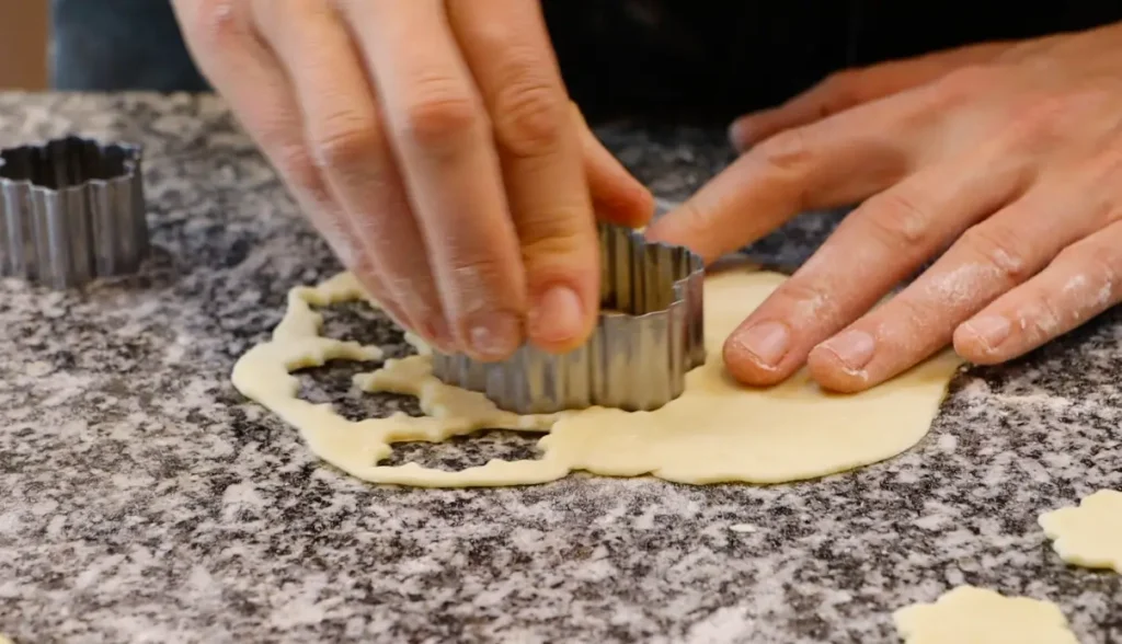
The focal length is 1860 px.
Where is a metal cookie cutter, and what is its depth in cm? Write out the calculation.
Position in the image: (617, 341)
Opposite edges: (494, 402), (702, 280)
Span in pixels = √((702 - 494)² + (402 - 280)²) = 241 px
Real span ≈ 6.2 cm
Distance = focal length × real span / span in pixels = 1860 × 6.2 / 241 = 47.9 cm
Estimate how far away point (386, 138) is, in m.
0.424
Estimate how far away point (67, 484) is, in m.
0.448
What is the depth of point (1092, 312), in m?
0.506
